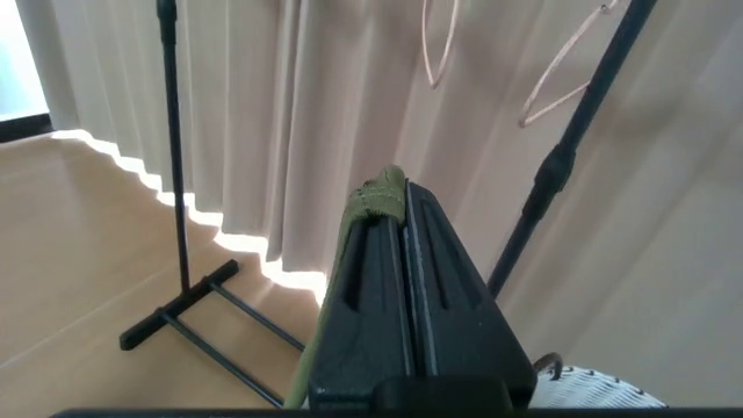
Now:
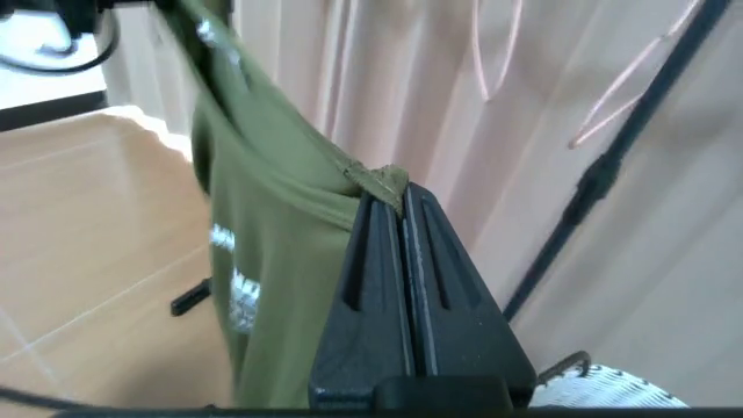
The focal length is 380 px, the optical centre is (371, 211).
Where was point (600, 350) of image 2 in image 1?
[574, 350]
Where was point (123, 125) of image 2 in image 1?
[71, 149]
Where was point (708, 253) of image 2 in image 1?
[667, 244]
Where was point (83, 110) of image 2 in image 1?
[23, 135]
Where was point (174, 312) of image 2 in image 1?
[124, 346]
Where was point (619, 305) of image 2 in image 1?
[588, 304]
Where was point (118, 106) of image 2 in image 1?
[65, 130]
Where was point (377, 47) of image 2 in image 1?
[331, 54]
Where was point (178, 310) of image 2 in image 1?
[128, 344]
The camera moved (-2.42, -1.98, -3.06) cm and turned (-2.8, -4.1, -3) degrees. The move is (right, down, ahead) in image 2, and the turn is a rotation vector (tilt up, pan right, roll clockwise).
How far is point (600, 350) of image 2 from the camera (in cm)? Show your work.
Match in image 1: (574, 350)
Lens distortion: small
Corrected for the turn = (574, 350) rotated by (2.8, 4.1, 3) degrees = (599, 346)
Shift in y = 346 - 350 = -4 px, too small to triangulate
Depth ≈ 93.9 cm
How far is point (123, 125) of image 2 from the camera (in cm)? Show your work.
Match in image 1: (71, 149)
Lens distortion: small
Corrected for the turn = (71, 149) rotated by (2.8, 4.1, 3) degrees = (114, 119)
Shift in x = 114 - 123 = -9 px, too small to triangulate
Depth ≈ 169.0 cm
